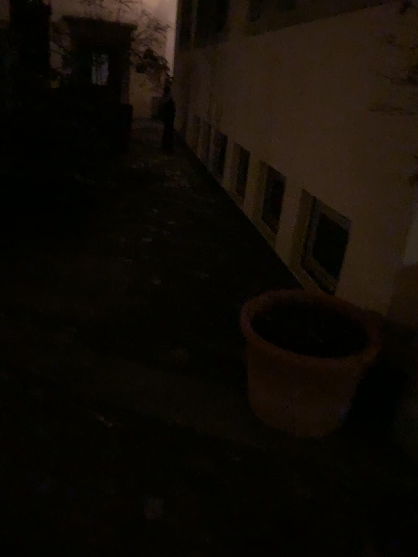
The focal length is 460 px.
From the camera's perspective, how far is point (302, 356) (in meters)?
1.75

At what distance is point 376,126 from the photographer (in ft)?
7.31

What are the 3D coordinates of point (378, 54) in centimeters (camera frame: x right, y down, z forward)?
(81, -104, 220)

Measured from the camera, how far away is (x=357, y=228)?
7.88ft

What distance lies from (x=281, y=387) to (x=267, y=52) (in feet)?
11.0

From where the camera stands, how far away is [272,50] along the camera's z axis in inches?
158

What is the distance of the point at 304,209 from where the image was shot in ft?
11.0

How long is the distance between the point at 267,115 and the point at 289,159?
0.77 meters

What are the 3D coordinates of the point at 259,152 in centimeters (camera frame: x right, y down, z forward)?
(45, -106, 407)

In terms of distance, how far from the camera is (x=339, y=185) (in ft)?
8.63

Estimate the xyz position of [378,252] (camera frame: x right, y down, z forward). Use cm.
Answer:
(80, -9, 216)

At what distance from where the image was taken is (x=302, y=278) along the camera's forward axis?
3283 mm

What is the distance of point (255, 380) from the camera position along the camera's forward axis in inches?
76.8

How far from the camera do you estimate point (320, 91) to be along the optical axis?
2.90 m
